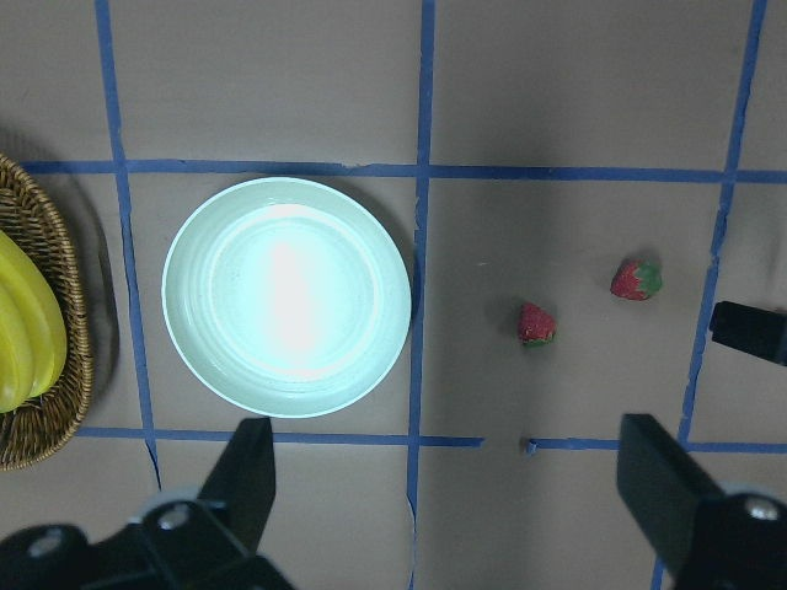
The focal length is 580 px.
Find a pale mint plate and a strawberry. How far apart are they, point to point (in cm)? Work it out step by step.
Pale mint plate: at (285, 285), depth ≈ 46.8 cm
Strawberry: at (637, 279), depth ≈ 44.0 cm
Gap across the image ≈ 27.5 cm
Depth gap = 46.8 − 44.0 = 2.8 cm
Total distance = √(gap across the image² + depth gap²) = √(27.5² + 2.8²) = 27.6 cm
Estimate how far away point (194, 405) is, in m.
0.506
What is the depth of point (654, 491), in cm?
12.4
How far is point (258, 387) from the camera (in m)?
0.485
